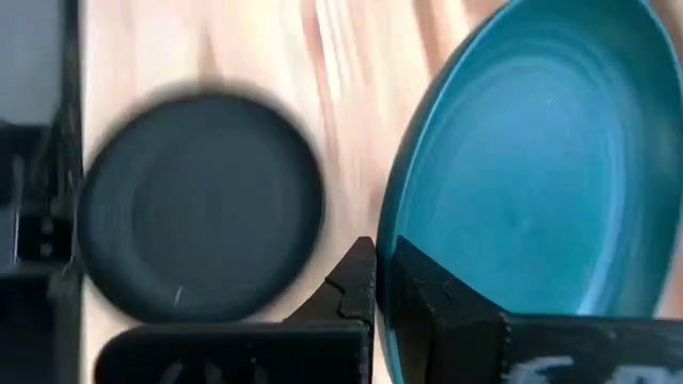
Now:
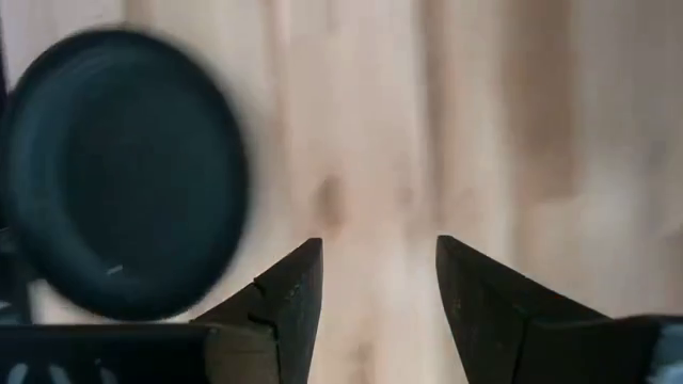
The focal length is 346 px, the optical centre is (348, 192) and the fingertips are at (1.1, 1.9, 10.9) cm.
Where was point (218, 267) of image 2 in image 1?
[289, 278]
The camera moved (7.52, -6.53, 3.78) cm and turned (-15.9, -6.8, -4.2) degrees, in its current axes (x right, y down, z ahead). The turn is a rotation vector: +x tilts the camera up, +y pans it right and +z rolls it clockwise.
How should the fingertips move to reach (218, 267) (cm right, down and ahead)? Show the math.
In image 1: (289, 278)
Lens distortion: small
With the camera's turn undone = (289, 278) rotated by (15.9, 6.8, 4.2) degrees = (329, 177)
Shift in x = 329 - 218 = 111 px
Pixels from centre = 329 - 348 = -19 px
Depth = (focal length × move right - pixels from centre × move ahead) / shift = (346 × 7.52 - (-19) × 3.78) / 111 = (2601.92 - (-71.82)) / 111 = 2673.74 / 111 = 24.1 cm
Right of the camera = (x - centre x) × depth / focal length = (218 - 348) × 24.1 / 346 = -9.1 cm
Down from the camera = (y - centre y) × depth / focal length = (267 - 192) × 24.1 / 346 = 5.2 cm
Offset = (right, down, depth) - fingertips = (-9.1, 5.2, 24.1) - (1.1, 1.9, 10.9) = (-10.2, 3.3, 13.2) cm
Would the fingertips close on that exact spot? no
